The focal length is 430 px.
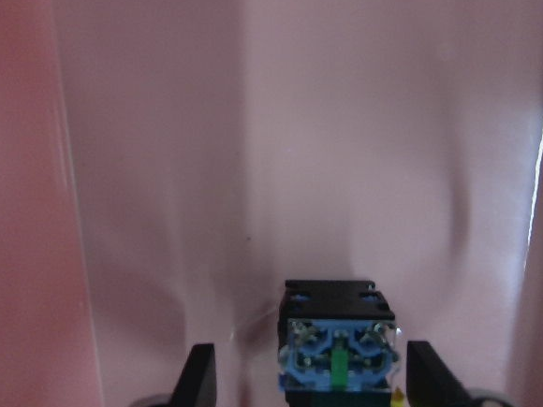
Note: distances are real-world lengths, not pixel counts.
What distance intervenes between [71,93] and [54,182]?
0.029 metres

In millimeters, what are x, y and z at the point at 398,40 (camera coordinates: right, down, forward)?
(40, -51, 137)

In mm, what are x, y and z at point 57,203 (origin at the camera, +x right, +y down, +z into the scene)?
(-69, 0, 140)

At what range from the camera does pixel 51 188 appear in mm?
137

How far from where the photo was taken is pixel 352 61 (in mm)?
138

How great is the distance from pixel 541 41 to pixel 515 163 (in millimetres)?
39

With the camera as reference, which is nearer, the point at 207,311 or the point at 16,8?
the point at 16,8

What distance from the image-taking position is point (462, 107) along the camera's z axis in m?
0.142

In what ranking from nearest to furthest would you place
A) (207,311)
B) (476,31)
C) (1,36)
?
1. (1,36)
2. (476,31)
3. (207,311)

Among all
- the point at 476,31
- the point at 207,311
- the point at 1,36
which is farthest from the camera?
the point at 207,311

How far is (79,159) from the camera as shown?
14.4 centimetres

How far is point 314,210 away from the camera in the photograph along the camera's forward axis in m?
0.150

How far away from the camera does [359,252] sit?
0.154 meters

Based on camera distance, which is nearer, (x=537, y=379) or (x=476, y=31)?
(x=476, y=31)

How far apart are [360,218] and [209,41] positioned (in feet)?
0.251

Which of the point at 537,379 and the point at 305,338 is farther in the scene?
the point at 537,379

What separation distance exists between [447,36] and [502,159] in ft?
0.148

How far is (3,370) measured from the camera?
116mm

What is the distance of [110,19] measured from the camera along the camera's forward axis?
0.134m

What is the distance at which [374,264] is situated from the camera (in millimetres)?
155

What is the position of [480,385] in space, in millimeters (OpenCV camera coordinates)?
(81, 70, 167)

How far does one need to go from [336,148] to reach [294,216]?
2.7 centimetres

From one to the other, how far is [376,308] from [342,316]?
1.2cm
